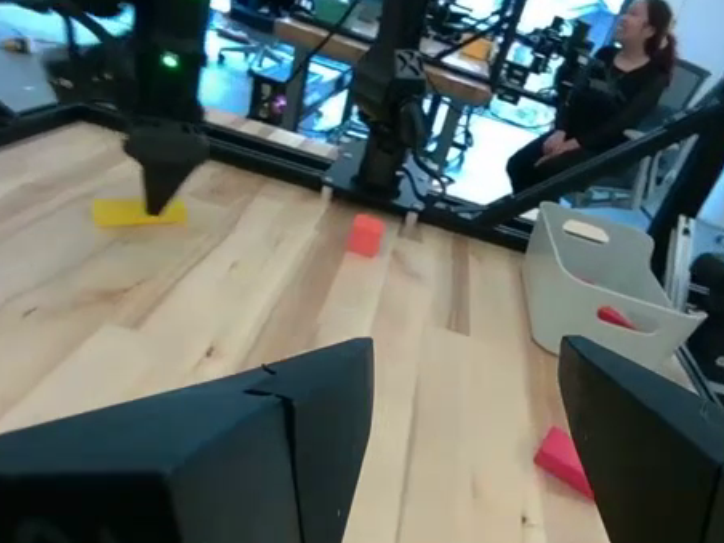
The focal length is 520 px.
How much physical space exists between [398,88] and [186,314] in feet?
1.101

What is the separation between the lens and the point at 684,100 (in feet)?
7.949

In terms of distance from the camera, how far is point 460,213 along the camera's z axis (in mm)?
656

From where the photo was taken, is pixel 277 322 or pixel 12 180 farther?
pixel 12 180

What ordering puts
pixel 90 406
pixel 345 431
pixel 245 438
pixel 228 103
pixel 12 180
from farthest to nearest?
1. pixel 228 103
2. pixel 12 180
3. pixel 90 406
4. pixel 345 431
5. pixel 245 438

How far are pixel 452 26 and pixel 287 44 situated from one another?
879 mm

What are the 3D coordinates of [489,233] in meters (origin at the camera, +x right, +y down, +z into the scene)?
(0.164, -0.049, 0.652)

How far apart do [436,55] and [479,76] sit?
216mm

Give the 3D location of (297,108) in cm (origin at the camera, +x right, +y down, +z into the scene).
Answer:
(-24.3, -62.8, 203.2)

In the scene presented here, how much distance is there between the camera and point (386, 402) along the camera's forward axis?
37.4 centimetres

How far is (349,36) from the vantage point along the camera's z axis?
1.932 m

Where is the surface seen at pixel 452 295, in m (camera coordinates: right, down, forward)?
(0.093, 0.024, 0.522)

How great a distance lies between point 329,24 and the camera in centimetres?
193.1

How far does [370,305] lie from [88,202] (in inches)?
10.95

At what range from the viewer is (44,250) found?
43.2 centimetres

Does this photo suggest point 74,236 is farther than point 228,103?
No

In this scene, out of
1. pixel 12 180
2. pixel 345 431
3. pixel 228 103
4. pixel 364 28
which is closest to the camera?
pixel 345 431

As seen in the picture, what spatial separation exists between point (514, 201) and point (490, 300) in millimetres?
168

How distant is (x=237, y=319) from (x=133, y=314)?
72 millimetres

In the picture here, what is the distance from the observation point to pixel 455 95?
6.134 ft

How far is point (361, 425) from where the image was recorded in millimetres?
92

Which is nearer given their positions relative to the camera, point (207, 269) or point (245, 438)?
point (245, 438)

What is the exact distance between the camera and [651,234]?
625 millimetres
